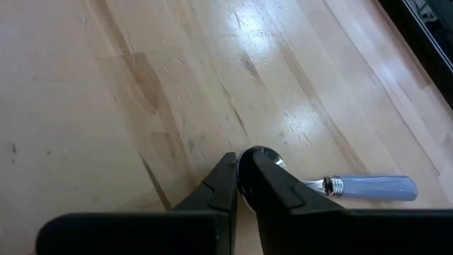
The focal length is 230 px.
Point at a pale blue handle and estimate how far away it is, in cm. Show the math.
Pixel: (375, 187)
Endpoints: (377, 176), (377, 198)
Apparent size = 198 − 176 = 22 px
Actual size ≈ 1.4 cm
Depth = focal length × actual size ÷ apparent size = 230 × 1.4 ÷ 22 = 14.6 cm
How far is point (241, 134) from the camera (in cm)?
11.1
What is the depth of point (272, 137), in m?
0.119
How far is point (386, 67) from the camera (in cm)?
20.7
